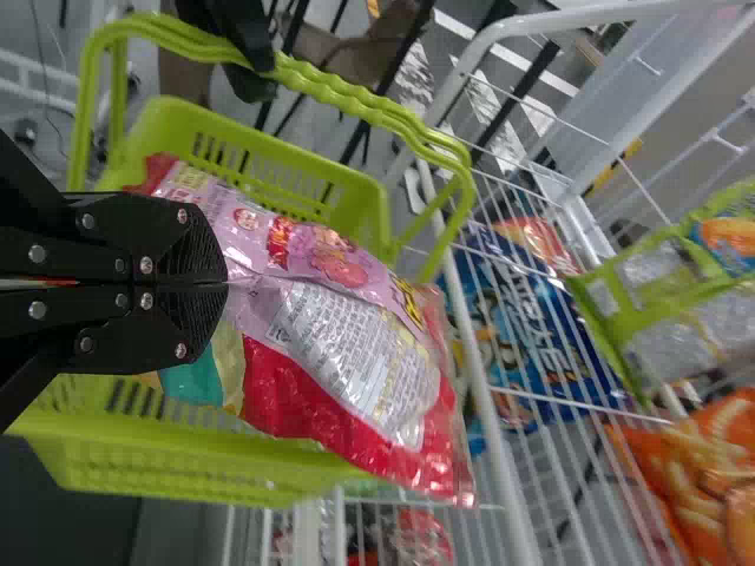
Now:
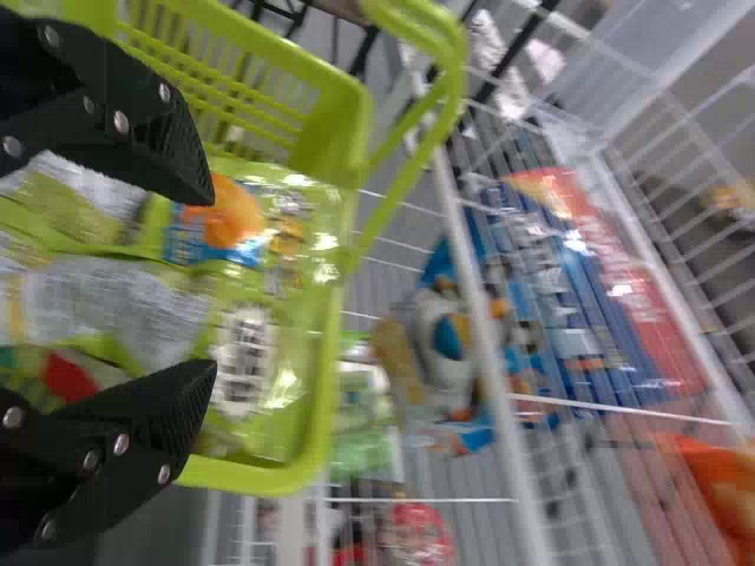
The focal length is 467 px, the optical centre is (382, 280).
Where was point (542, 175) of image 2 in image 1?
[524, 223]
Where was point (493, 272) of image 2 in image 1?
[482, 304]
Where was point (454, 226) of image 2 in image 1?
[447, 263]
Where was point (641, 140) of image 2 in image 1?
[627, 189]
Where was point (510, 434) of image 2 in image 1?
[488, 414]
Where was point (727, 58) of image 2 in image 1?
[699, 117]
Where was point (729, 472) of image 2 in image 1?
[660, 449]
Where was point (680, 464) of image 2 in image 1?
[627, 449]
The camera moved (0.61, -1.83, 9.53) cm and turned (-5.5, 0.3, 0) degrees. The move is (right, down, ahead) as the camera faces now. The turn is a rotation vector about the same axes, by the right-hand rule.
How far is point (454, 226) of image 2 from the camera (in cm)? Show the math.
In image 1: (447, 263)
Lens distortion: small
With the camera's turn undone = (447, 263) rotated by (5.5, -0.3, 0) degrees = (445, 218)
Disparity in x = 445 - 454 = -9 px, too small to triangulate
Estimated depth ≈ 33.7 cm
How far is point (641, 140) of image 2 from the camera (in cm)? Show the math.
In image 1: (627, 189)
Lens distortion: small
With the camera's turn undone = (627, 189) rotated by (5.5, -0.3, 0) degrees = (630, 142)
Disparity in x = 630 - 641 = -11 px
Pixels from centre = 630 - 382 = 248 px
Depth = (focal length · move right - pixels from centre · move ahead) / disparity = (467 · 0.61 - 248 · 9.53) / (-11) = (284.87 - 2363.44) / (-11) = -2078.57 / (-11) = 189.0 cm
